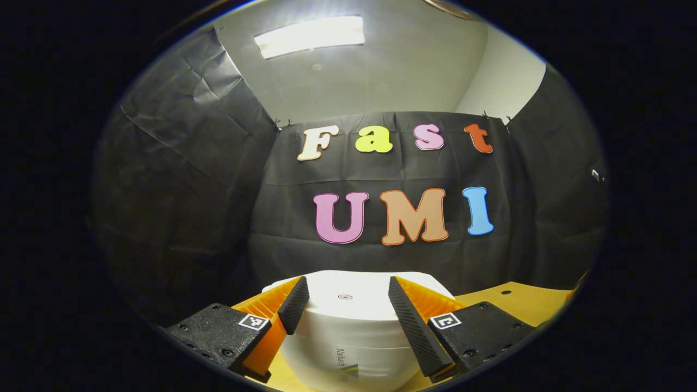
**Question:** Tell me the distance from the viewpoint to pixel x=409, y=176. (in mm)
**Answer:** Approx. 864 mm

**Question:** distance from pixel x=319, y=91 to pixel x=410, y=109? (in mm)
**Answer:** Approx. 1331 mm

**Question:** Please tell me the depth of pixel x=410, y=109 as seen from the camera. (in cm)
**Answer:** Approx. 213.6 cm

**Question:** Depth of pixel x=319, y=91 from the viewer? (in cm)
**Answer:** Approx. 179.0 cm

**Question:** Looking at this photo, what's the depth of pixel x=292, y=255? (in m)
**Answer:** Approx. 0.844 m

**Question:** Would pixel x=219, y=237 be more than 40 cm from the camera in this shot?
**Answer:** Yes

